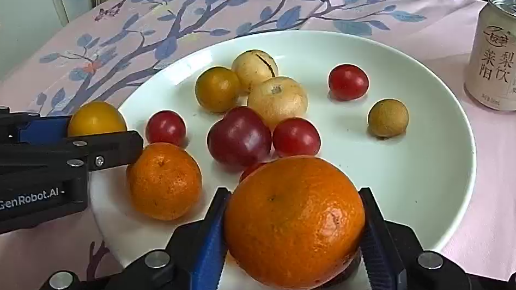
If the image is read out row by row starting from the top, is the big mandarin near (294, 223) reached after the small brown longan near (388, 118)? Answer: Yes.
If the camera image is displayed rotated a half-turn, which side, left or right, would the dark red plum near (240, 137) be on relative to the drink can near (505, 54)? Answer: Right.
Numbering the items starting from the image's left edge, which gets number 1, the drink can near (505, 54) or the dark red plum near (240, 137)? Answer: The dark red plum.
